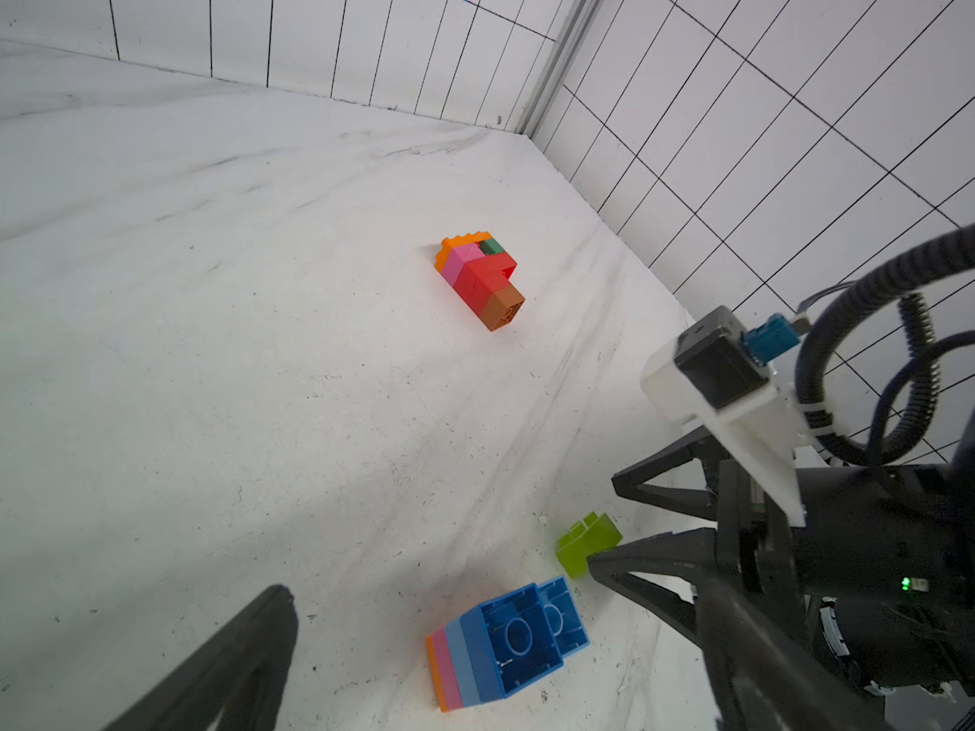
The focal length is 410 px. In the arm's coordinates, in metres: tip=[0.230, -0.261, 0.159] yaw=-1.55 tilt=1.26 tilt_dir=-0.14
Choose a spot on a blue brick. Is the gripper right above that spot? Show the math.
Blue brick: at (574, 633)
Spot straight below the gripper: (346, 687)
Offset right in the picture ≈ 0.096 m
Offset up in the picture ≈ 0.021 m
Picture right, in the arm's axes = (cos(yaw), sin(yaw)) = (cos(-1.55), sin(-1.55)) = (0.021, -1.000)
Picture up, in the arm's axes = (-sin(yaw), cos(yaw)) = (1.000, 0.021)
Move = offset right · picture right + offset up · picture up = 0.096 · (0.021, -1.000) + 0.021 · (1.000, 0.021) = (0.023, -0.096) m
New position = tip + move = (0.230, -0.261) + (0.023, -0.096) = (0.253, -0.357) m
Distance to move = √(0.023² + (-0.096)²) = 0.099 m
Lined up (within 0.02 m)? 0.099 ≥ 0.02, so no
